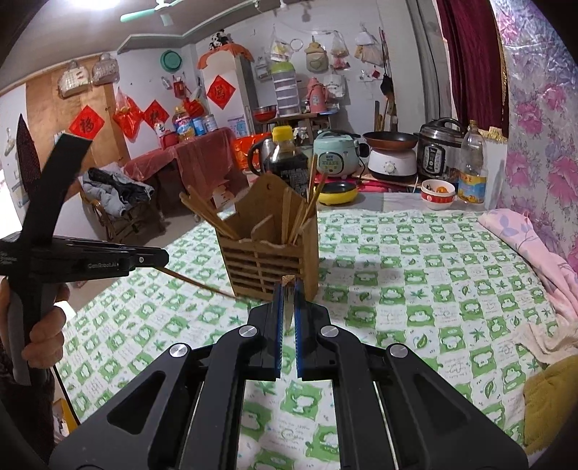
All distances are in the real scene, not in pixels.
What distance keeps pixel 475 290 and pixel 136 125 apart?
2959mm

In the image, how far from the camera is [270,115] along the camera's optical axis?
2045 millimetres

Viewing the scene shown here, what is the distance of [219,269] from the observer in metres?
0.47

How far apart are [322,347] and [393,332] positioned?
249 mm

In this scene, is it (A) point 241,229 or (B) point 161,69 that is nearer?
(A) point 241,229

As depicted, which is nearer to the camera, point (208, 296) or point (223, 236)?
point (223, 236)

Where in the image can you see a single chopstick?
(196, 283)

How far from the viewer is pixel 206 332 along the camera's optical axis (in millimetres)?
307

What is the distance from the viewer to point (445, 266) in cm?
35.5

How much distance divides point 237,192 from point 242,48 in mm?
1795

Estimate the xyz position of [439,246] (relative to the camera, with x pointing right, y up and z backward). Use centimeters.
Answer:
(33.8, -3.4, -41.9)

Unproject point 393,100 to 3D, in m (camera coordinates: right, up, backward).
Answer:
(1.063, 1.337, -1.804)

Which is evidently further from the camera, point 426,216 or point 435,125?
point 435,125

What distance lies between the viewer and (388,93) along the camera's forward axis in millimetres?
1802

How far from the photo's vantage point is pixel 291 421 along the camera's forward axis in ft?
0.58

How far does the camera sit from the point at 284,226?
28.2 centimetres

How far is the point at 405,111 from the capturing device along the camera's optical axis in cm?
175.6

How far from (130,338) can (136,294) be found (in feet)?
0.46
